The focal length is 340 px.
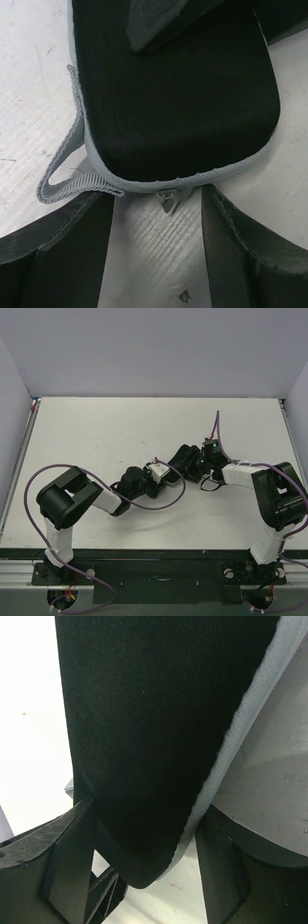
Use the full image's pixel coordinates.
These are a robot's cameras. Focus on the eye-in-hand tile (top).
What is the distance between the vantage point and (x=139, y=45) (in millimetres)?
119

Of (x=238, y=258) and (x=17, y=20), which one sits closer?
(x=238, y=258)

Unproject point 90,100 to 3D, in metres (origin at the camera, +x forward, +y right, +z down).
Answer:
(0.122, -0.022, -0.019)

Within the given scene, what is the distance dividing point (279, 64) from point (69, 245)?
0.440 feet

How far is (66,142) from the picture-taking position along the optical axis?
15.2 centimetres

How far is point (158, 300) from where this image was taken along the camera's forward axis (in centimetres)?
14.3

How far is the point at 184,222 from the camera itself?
0.15 metres

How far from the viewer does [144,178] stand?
0.403 feet

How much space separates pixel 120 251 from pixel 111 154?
0.05 meters

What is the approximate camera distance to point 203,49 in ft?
0.41

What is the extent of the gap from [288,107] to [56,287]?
0.13 meters

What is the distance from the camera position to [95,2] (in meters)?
0.13

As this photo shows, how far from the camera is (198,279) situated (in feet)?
0.47

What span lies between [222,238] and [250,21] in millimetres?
88

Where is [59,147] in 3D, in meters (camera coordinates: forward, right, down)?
(0.169, -0.046, -0.003)

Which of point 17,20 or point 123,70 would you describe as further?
point 17,20

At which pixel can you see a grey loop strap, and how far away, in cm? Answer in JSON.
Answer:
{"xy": [64, 186], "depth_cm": 15.4}

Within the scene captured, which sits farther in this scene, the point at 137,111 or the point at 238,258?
the point at 137,111
